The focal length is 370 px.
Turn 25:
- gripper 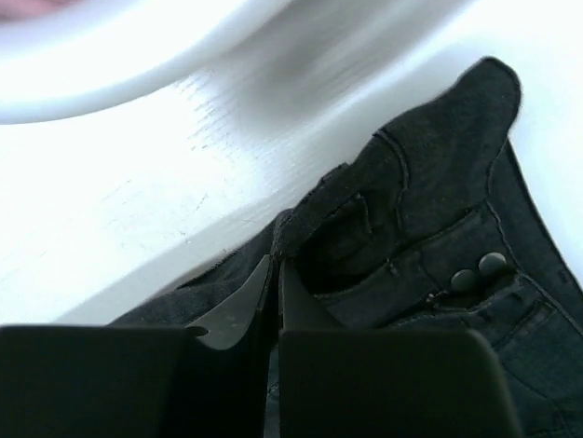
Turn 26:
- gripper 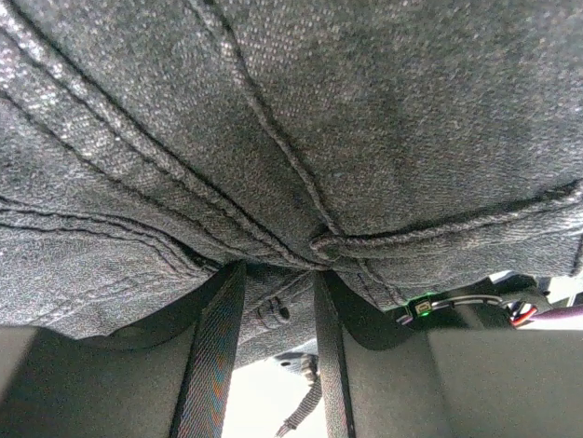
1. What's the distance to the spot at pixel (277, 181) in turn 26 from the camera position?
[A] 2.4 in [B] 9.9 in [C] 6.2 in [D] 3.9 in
[D] 3.9 in
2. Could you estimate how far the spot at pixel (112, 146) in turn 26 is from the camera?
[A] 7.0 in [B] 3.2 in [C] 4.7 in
[B] 3.2 in
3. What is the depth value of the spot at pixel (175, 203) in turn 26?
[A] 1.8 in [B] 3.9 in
[B] 3.9 in
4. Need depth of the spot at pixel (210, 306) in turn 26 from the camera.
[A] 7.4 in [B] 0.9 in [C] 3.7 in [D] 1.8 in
[C] 3.7 in
